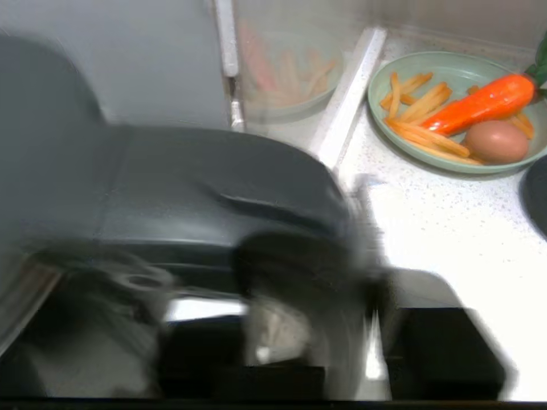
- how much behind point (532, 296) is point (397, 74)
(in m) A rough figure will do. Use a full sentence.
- The additional distance from the camera to point (397, 74), beyond point (532, 296), is 0.15 metres.
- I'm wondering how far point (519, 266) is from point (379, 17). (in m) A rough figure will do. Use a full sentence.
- distance from point (379, 17) to point (519, 266) is roughly 0.32 metres
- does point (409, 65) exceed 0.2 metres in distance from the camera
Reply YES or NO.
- YES
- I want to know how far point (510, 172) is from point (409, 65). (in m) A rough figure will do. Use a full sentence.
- Going straight from point (510, 172) to point (409, 65) covers 0.18 metres.
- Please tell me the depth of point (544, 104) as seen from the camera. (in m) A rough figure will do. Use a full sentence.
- Point (544, 104) appears at a camera distance of 0.41 metres.
